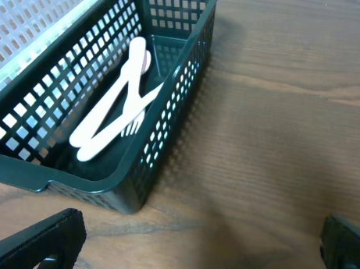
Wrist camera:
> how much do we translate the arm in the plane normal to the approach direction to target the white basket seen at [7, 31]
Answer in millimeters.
left 236; up 64
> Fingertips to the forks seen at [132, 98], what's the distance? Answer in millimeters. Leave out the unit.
227
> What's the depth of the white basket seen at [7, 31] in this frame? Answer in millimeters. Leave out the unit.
303
